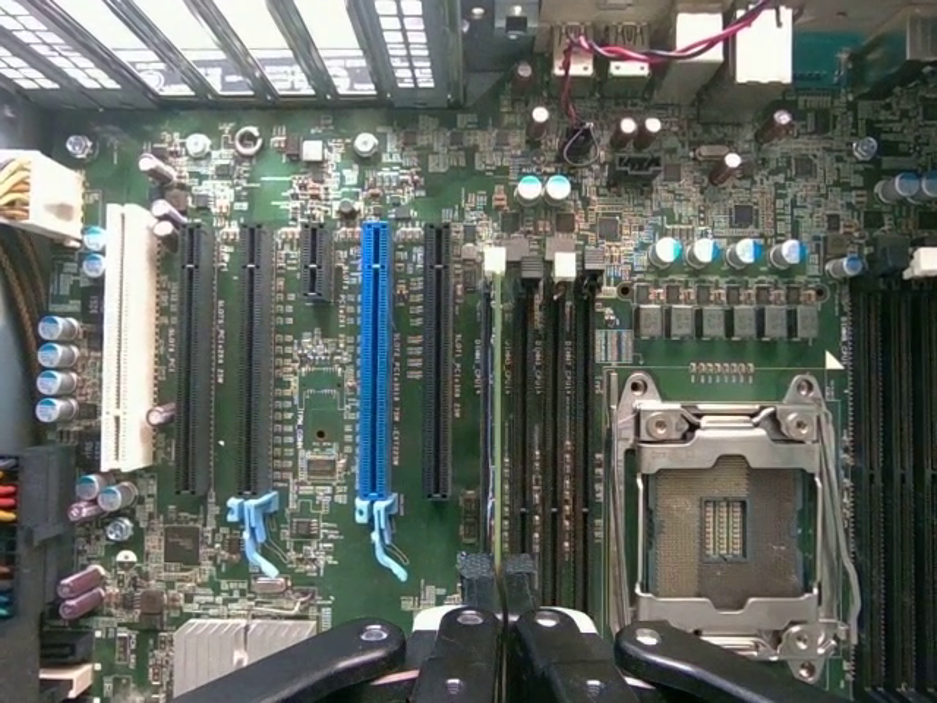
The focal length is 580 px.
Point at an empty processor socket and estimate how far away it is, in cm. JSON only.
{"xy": [725, 513], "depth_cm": 19.2}
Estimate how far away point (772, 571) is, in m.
0.19
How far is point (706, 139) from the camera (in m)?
0.20
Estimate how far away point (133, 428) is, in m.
0.19
